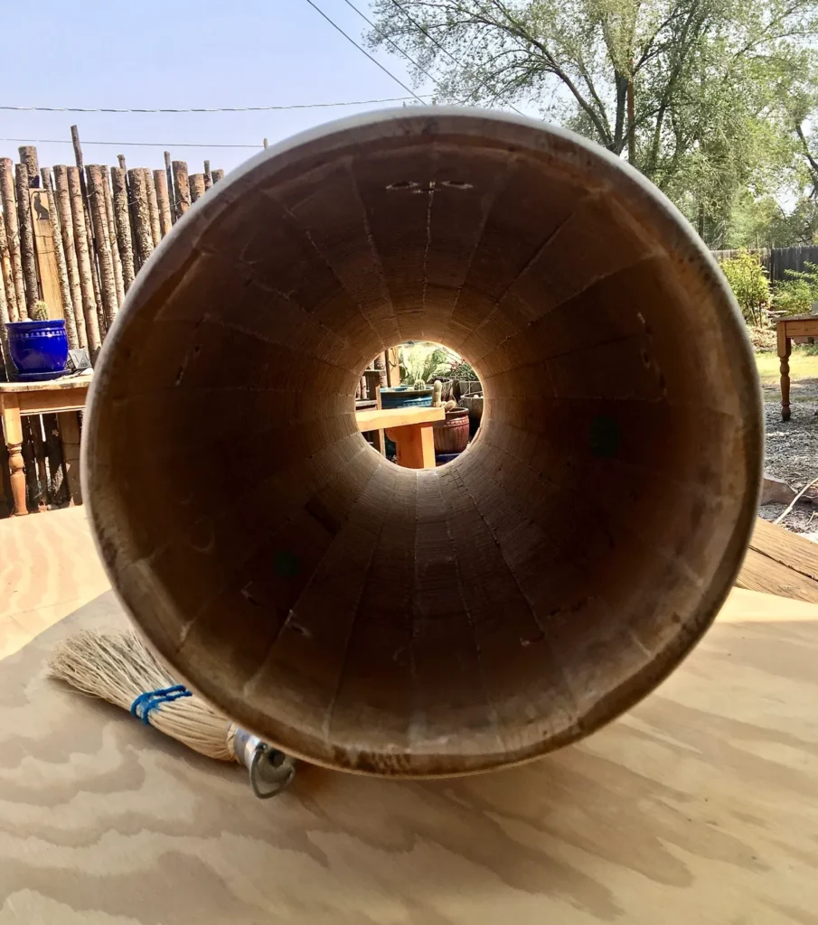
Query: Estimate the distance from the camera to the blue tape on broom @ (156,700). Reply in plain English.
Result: The depth at the blue tape on broom @ (156,700) is 24.7 inches.
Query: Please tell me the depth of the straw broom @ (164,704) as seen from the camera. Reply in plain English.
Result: From where the picture was taken, the straw broom @ (164,704) is about 24.5 inches away.
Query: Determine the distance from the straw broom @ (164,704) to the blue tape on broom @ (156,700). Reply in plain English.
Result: The blue tape on broom @ (156,700) lies at a distance from the straw broom @ (164,704) of about 0.2 inches.
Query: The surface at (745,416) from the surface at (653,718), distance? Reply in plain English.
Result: Taking depth into account, the surface at (745,416) and the surface at (653,718) are 7.5 inches apart.
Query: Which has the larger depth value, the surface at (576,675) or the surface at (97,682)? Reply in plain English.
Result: Of the surface at (576,675) and the surface at (97,682), the one farther from the camera is the surface at (97,682).
